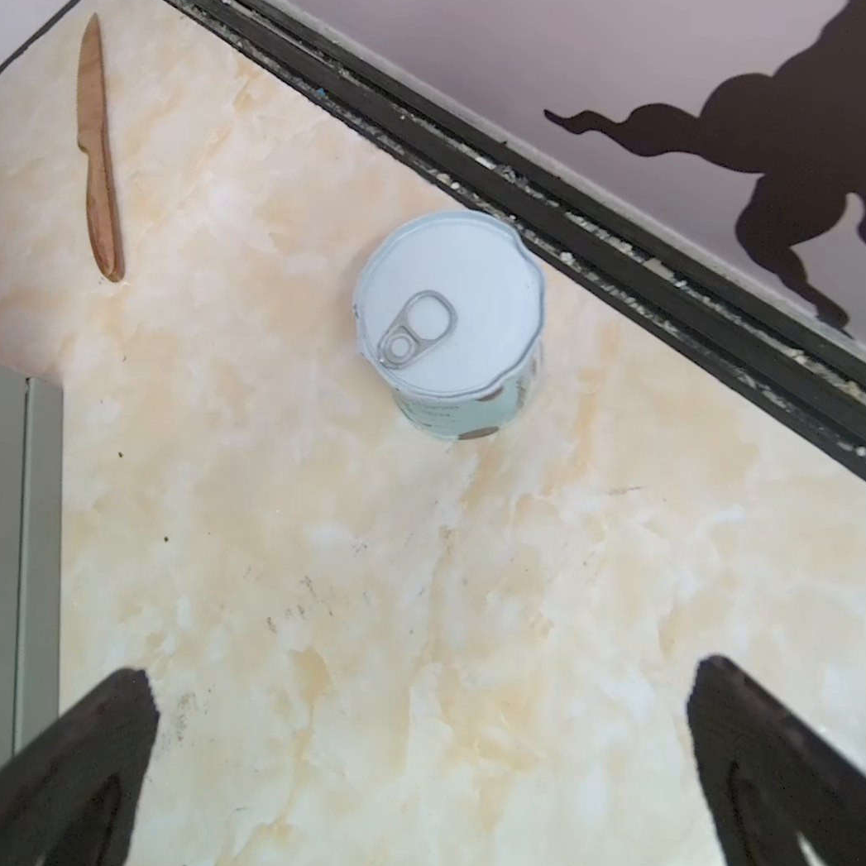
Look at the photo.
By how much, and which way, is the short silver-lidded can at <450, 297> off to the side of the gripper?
right 1.4 cm
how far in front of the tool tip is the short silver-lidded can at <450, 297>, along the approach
14.1 cm
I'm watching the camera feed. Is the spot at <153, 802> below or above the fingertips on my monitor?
below
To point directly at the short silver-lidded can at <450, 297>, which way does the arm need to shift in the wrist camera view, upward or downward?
up
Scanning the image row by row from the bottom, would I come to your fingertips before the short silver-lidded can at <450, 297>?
yes
